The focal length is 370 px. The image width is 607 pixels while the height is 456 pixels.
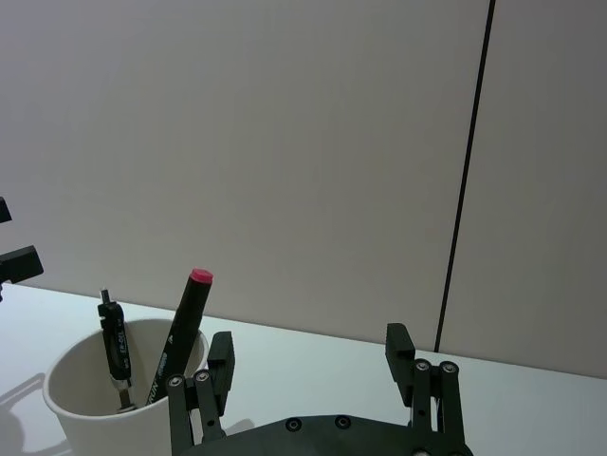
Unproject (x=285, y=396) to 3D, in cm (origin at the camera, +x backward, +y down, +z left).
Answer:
(-35.7, 16.2, 1.5)

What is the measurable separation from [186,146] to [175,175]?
0.036 m

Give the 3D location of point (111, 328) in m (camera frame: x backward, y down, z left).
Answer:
(-0.238, 0.064, 0.121)

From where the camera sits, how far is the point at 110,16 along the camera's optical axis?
363 millimetres

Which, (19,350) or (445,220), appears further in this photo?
(19,350)

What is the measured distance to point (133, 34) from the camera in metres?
0.363

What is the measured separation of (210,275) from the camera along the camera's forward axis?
0.780ft

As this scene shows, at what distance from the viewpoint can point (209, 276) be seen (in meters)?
0.237

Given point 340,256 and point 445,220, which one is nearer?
point 445,220

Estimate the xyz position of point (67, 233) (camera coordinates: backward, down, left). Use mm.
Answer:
(-480, 6, 301)

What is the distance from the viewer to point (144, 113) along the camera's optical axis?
1.281 feet

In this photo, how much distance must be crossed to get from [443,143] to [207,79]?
0.228m

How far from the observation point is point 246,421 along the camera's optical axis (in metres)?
0.334

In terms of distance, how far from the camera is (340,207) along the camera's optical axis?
1.211ft

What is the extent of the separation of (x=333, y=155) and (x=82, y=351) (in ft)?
0.828

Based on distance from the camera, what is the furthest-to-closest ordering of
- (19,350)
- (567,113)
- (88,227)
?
(88,227) > (19,350) > (567,113)

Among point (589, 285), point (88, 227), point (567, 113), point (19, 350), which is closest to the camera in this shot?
point (567, 113)

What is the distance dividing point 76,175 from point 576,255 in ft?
1.743

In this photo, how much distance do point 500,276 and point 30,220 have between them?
1.857ft

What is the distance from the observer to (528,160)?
30.8 cm

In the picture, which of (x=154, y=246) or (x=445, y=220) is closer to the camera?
(x=445, y=220)

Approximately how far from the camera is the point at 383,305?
395 millimetres

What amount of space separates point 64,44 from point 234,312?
0.344 meters
